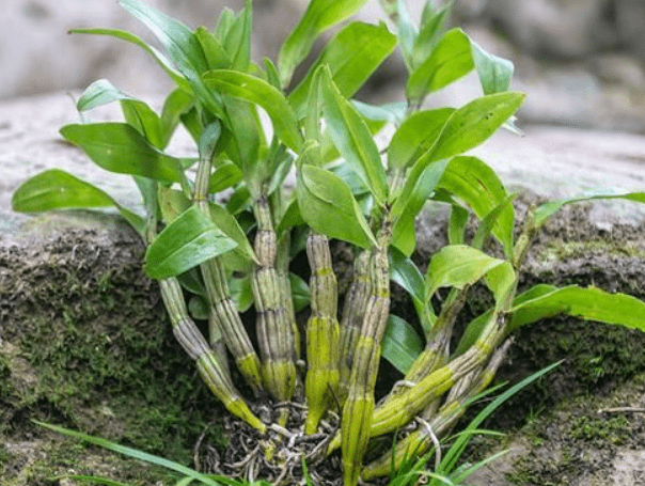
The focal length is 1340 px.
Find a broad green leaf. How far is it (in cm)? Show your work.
Location: (354, 140)
Endpoints: (324, 77), (384, 200)
Apparent span = sqrt((384 - 324)**2 + (200 - 77)**2) = 137 px
Physical span ~ 8.0 cm
Distance from the camera = focal length * physical span / apparent span = 1340 * 8.0 / 137 = 78.2 cm
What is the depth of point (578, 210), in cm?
94.2
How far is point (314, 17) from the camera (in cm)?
86.9
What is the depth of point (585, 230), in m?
0.928
